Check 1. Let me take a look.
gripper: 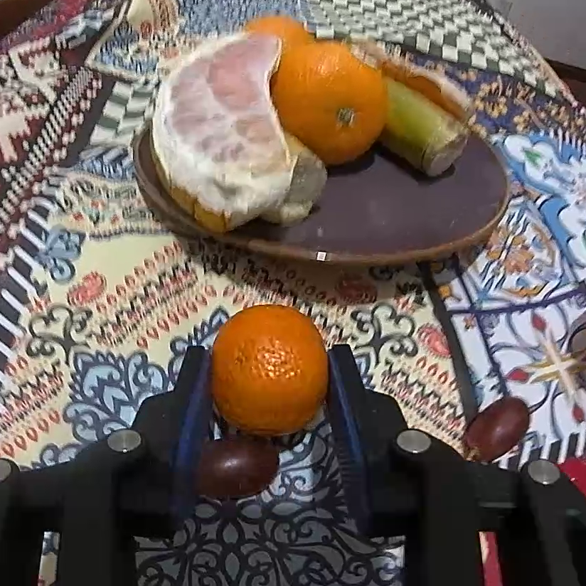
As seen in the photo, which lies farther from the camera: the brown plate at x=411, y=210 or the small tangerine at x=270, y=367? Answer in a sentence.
The brown plate is more distant.
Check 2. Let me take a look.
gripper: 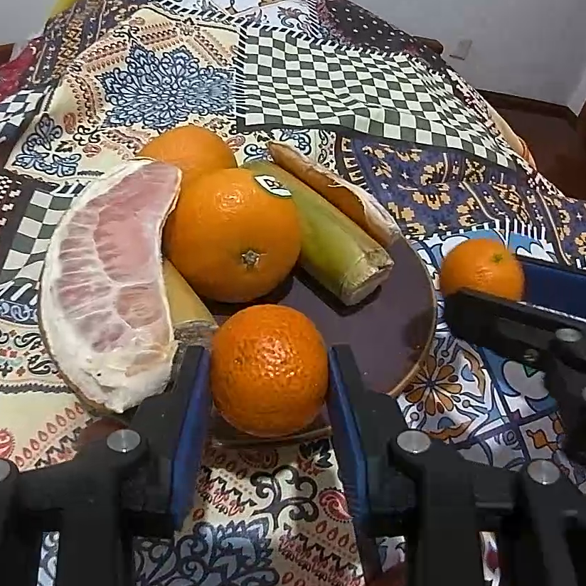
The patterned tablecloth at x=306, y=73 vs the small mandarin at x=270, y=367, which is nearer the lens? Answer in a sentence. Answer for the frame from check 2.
It looks like the small mandarin is nearer.
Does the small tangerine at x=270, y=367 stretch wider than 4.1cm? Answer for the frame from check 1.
no
